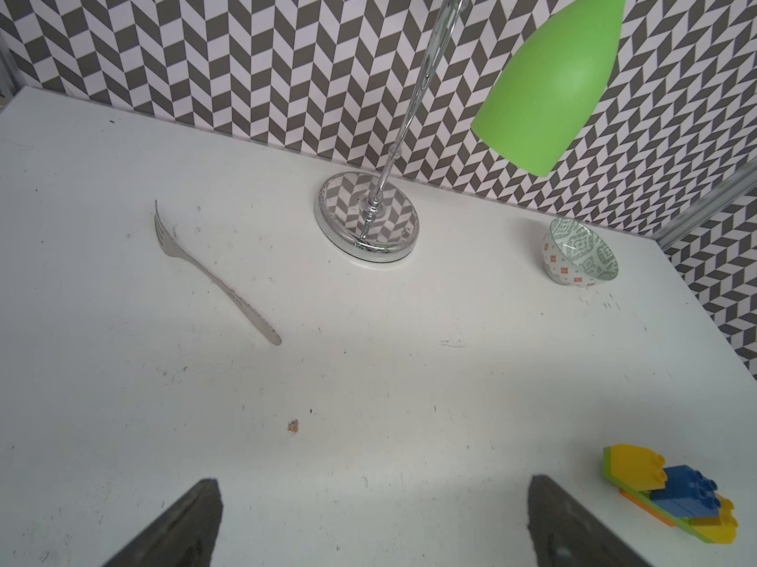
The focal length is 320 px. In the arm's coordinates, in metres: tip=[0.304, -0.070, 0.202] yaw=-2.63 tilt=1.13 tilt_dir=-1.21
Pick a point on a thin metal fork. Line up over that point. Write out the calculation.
Thin metal fork: at (215, 279)
Going straight down, the gripper lands at: (281, 523)
Offset right in the image ≈ -0.089 m
Offset up in the image ≈ 0.188 m
Image right, in the arm's axes = (cos(yaw), sin(yaw)) = (cos(-2.63), sin(-2.63)) = (-0.872, -0.490)
Image up, in the arm's axes = (-sin(yaw), cos(yaw)) = (0.490, -0.872)
Move = offset right × image right + offset up × image up = -0.089 × (-0.872, -0.490) + 0.188 × (0.490, -0.872) = (0.170, -0.120) m
New position = tip + move = (0.304, -0.070) + (0.170, -0.120) = (0.474, -0.190) m
Length of the move = √(0.170² + (-0.120)²) = 0.208 m
Already lined up (within 0.02 m)? 0.208 ≥ 0.02, so no
